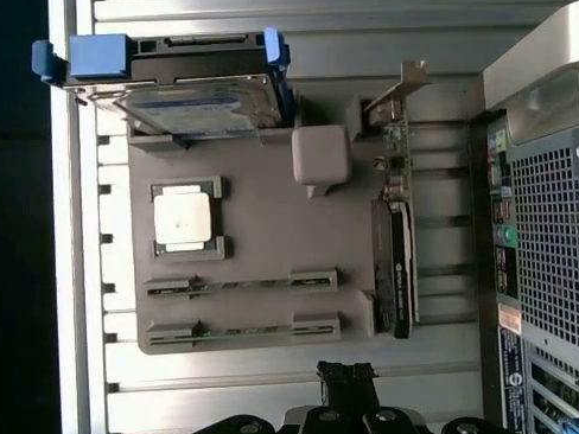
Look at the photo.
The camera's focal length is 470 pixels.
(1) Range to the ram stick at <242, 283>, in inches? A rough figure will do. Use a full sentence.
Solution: In camera coordinates, the ram stick at <242, 283> has a depth of 14 inches.
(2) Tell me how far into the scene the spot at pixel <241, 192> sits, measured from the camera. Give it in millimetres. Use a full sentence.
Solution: In camera coordinates, the spot at pixel <241, 192> has a depth of 373 millimetres.
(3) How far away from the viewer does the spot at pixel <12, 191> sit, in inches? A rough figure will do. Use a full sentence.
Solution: The range from the camera to the spot at pixel <12, 191> is 50 inches.
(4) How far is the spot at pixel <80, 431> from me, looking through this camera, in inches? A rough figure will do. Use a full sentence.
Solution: The estimated depth of the spot at pixel <80, 431> from the camera is 15 inches.
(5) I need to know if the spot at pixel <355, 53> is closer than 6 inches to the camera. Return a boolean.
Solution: false
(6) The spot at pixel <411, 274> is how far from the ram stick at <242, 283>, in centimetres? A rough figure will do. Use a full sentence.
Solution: A straight line from the ram stick at <242, 283> to the spot at pixel <411, 274> would be 13 centimetres long.
